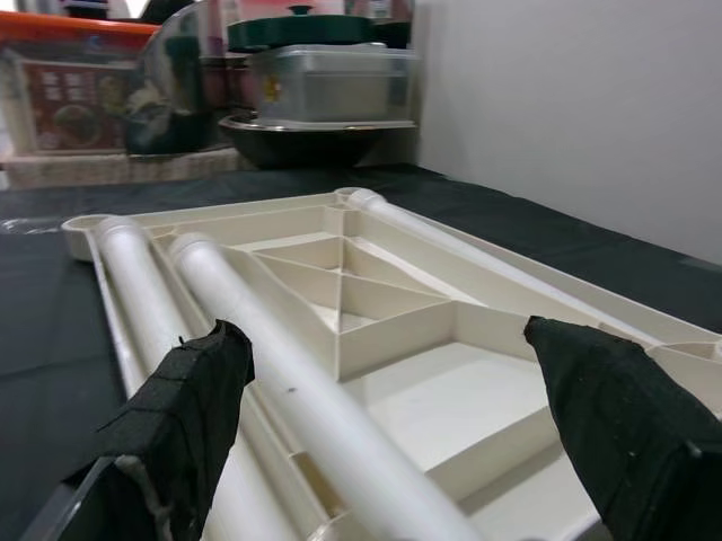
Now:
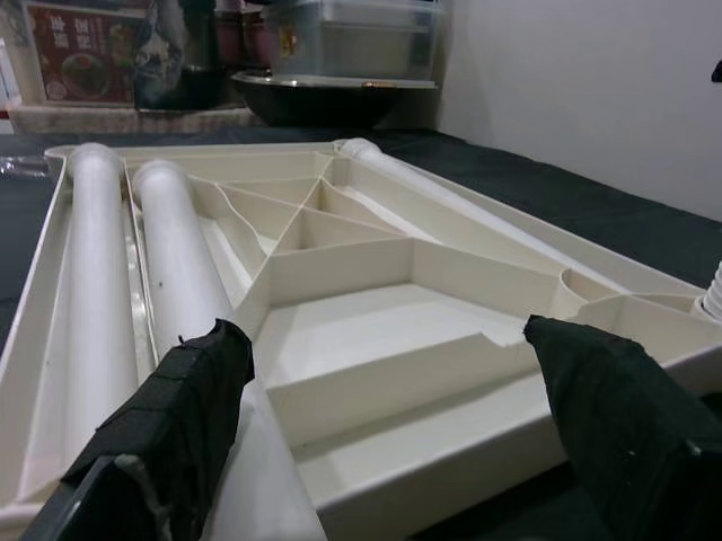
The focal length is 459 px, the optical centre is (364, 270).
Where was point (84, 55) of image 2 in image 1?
[75, 106]
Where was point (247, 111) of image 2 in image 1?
[234, 151]
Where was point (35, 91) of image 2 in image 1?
[27, 142]
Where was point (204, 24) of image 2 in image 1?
[190, 71]
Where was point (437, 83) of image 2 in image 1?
[415, 122]
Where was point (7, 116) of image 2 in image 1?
[2, 168]
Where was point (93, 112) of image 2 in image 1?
[85, 160]
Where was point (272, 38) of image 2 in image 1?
[256, 83]
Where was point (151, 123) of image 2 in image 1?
[142, 167]
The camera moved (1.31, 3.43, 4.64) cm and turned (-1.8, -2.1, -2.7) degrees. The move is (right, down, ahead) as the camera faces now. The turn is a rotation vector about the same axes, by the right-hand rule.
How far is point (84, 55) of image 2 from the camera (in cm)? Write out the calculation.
In image 1: (75, 106)
Lens distortion: small
Corrected for the turn = (75, 106) rotated by (1.8, 2.1, 2.7) degrees = (103, 80)
Disparity in y = 80 − 55 = 25 px
Pixels from centre = 80 − 270 = -190 px
Depth = (focal length × move down − pixels from centre × move ahead) / disparity = (459 × 3.43 − (-190) × 4.64) / 25 = (1574.37 − (-881.6)) / 25 = 2455.97 / 25 = 98.2 cm
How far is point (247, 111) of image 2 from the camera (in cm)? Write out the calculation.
In image 1: (234, 151)
Lens distortion: small
Corrected for the turn = (234, 151) rotated by (1.8, 2.1, 2.7) degrees = (257, 131)
Disparity in y = 131 − 111 = 20 px
Pixels from centre = 131 − 270 = -139 px
Depth = (focal length × move down − pixels from centre × move ahead) / disparity = (459 × 3.43 − (-139) × 4.64) / 20 = (1574.37 − (-644.96)) / 20 = 2219.33 / 20 = 111.0 cm
